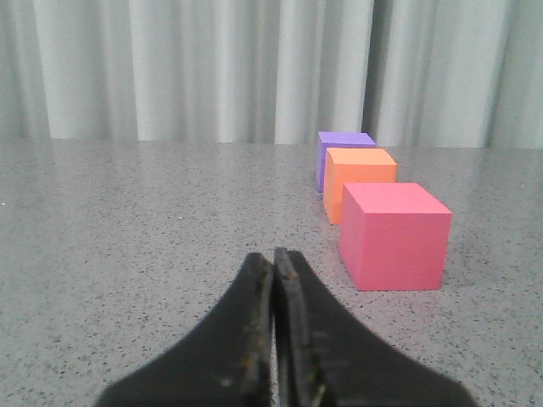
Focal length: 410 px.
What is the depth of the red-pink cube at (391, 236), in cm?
31.1
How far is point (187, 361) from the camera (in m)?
0.062
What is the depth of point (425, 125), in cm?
74.3
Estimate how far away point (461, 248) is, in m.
0.367
